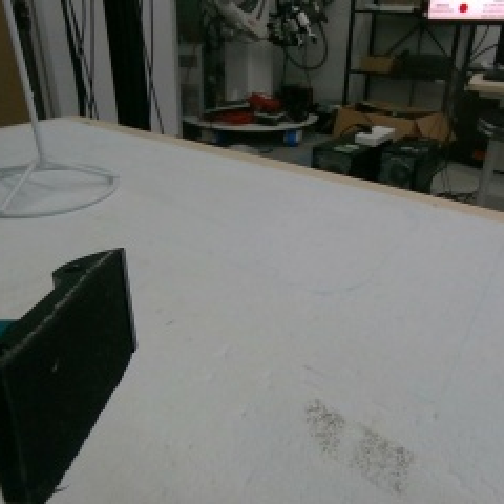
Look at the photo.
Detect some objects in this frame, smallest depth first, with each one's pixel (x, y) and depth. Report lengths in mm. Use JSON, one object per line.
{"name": "cardboard box", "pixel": [406, 120], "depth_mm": 2483}
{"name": "cardboard box", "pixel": [368, 64], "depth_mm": 3028}

